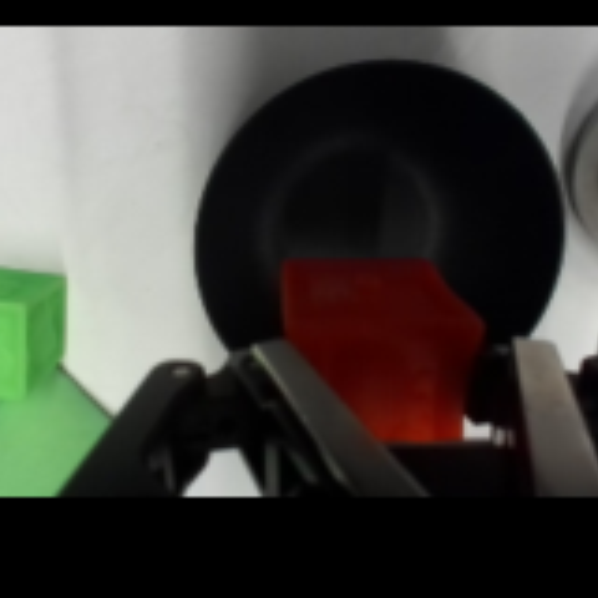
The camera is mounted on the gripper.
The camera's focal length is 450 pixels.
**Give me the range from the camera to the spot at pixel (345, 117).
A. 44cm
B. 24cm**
B. 24cm

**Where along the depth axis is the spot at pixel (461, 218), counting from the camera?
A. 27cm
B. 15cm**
A. 27cm

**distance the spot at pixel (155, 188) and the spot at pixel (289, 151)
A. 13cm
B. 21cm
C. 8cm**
C. 8cm

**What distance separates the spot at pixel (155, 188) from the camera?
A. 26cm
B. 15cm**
A. 26cm

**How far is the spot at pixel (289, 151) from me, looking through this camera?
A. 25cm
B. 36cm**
A. 25cm

